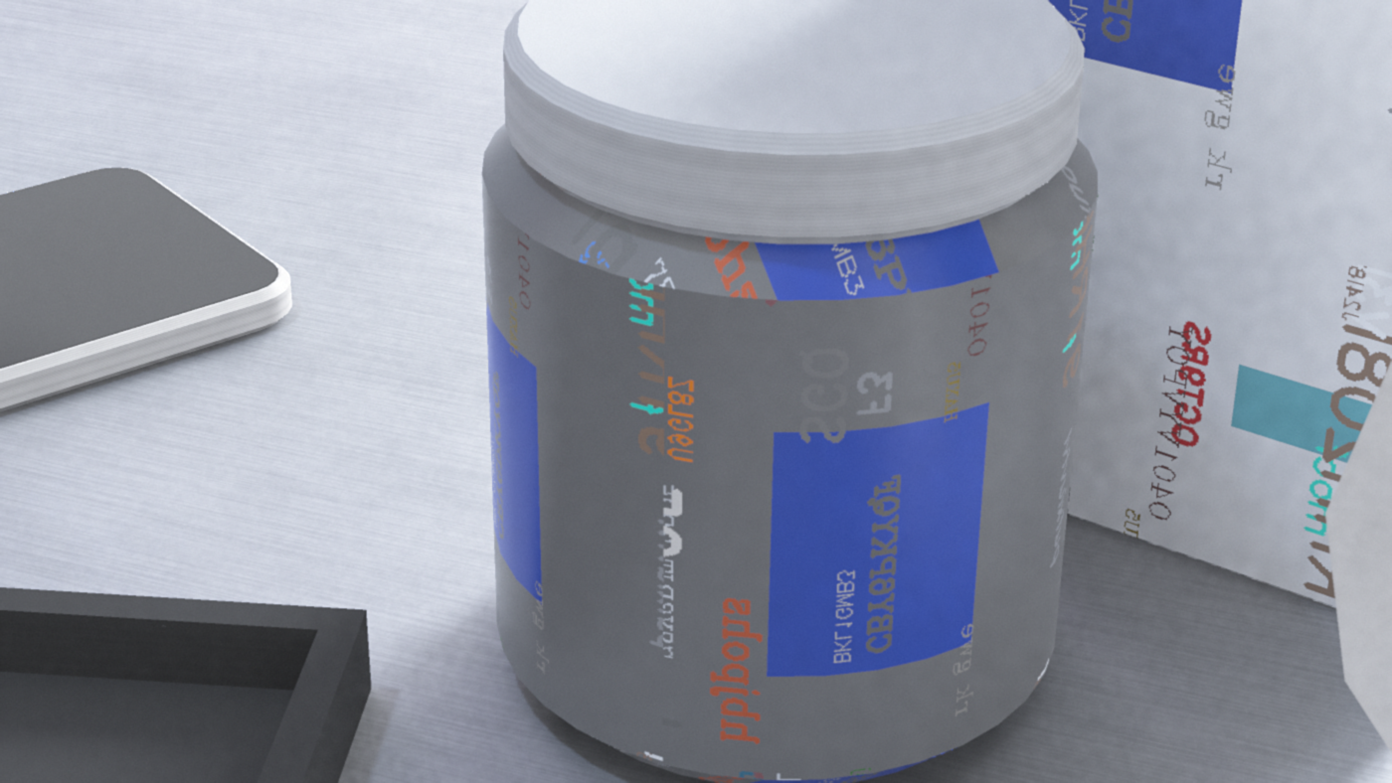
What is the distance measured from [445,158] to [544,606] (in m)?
0.212

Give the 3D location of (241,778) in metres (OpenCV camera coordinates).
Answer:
(-0.063, 0.054, 0.350)

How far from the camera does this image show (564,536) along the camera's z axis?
13.45 inches

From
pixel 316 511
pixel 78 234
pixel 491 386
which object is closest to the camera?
pixel 491 386

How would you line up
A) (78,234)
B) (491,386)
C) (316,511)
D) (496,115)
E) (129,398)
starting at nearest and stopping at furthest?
(491,386) → (316,511) → (129,398) → (78,234) → (496,115)

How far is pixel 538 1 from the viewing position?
344 millimetres

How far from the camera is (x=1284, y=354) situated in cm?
38.2

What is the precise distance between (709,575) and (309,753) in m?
0.059

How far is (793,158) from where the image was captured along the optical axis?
0.305 meters

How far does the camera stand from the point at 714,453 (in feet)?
1.056

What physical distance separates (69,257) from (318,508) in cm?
9.7

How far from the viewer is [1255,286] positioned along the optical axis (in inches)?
14.95

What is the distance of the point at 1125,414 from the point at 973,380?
3.41 inches

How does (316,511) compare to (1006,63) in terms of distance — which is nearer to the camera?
(1006,63)

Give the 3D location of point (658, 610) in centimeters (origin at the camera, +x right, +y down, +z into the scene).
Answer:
(-0.5, 2.9, 33.7)

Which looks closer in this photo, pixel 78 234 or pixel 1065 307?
pixel 1065 307

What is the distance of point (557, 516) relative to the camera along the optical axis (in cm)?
34.1

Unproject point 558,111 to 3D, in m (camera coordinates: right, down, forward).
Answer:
(-0.017, -0.035, 0.317)

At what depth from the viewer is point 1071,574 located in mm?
403

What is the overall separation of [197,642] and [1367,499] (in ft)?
0.694

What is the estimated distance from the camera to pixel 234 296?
18.42 inches

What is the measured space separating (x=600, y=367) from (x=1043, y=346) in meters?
0.059

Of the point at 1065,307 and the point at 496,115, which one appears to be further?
the point at 496,115
